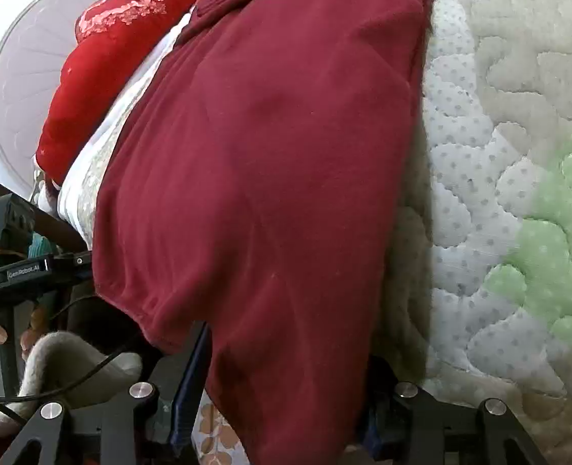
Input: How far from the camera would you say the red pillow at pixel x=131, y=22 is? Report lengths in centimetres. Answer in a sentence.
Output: From the viewpoint of this photo, the red pillow at pixel x=131, y=22 is 49.1cm away.
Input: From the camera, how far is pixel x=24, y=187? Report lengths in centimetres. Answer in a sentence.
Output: From the lens, pixel x=24, y=187 is about 100.0cm away.
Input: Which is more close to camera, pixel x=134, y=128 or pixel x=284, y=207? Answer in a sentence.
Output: Comparing pixel x=134, y=128 and pixel x=284, y=207, the smaller distance from the camera belongs to pixel x=284, y=207.
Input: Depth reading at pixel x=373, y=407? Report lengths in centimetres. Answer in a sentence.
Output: Pixel x=373, y=407 appears at a camera distance of 7.1cm.
